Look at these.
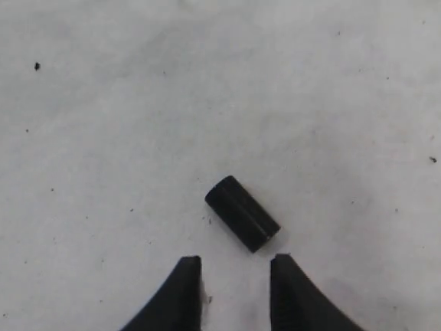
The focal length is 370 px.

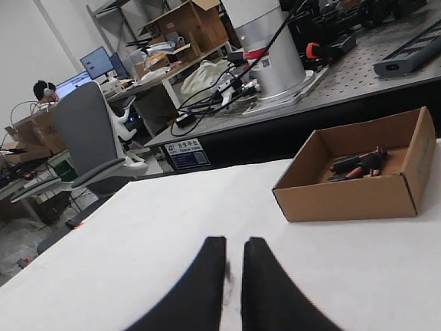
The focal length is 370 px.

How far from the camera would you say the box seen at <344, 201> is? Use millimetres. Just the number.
398
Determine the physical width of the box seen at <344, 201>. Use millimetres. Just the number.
185
